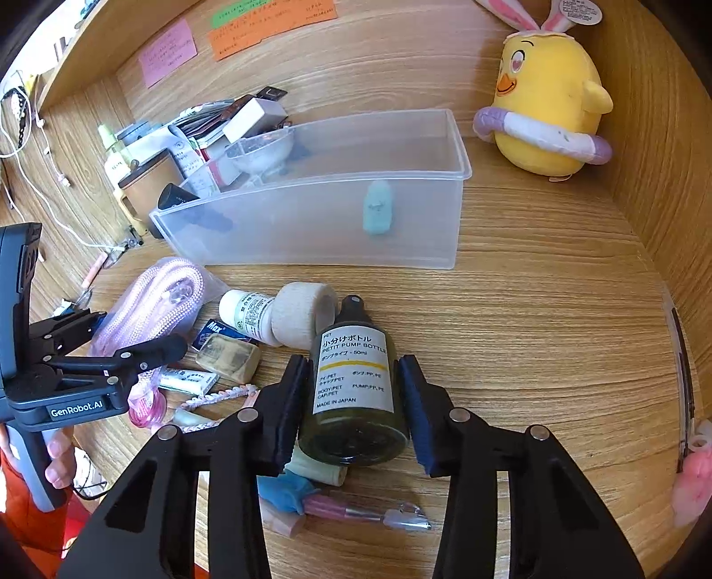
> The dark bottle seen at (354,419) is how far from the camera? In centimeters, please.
It's 8.1 cm away.
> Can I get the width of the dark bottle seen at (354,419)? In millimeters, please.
About 33 mm, judging by the image.
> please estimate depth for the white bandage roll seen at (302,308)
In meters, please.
It's roughly 0.138 m from the lens.
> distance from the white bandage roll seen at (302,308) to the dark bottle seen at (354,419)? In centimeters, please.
Just about 7.1 cm.
